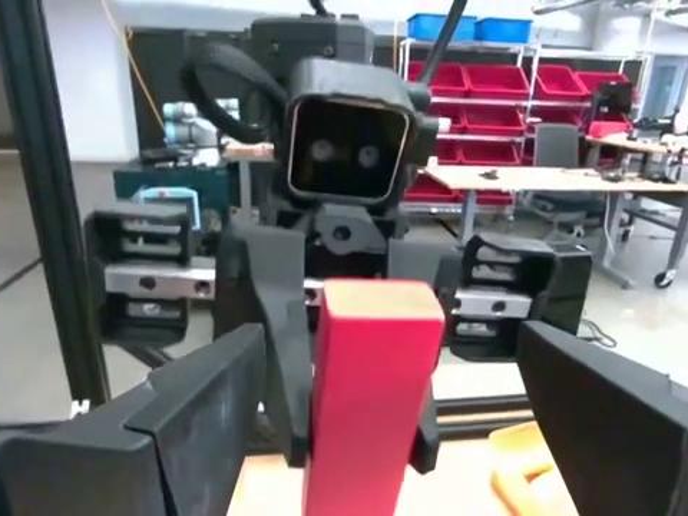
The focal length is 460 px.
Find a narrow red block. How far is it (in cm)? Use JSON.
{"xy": [383, 320], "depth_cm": 8.8}
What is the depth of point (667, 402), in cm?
6.7
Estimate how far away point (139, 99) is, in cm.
463.3
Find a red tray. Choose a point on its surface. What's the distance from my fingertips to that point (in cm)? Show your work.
Where the fingertips would meet: at (394, 339), depth ≈ 10.9 cm
Red tray: at (498, 80), depth ≈ 436.7 cm
Forward = object depth − fingertip depth = 436.7 − 10.9 = 425.8 cm
Right of the fingertips ≈ 140.0 cm
Down from the fingertips ≈ -173.0 cm
Total distance = √(forward² + right² + down²) = √(425.8² + 140.0² + (-173.0)²) = 480.5 cm
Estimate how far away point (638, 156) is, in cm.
380.5
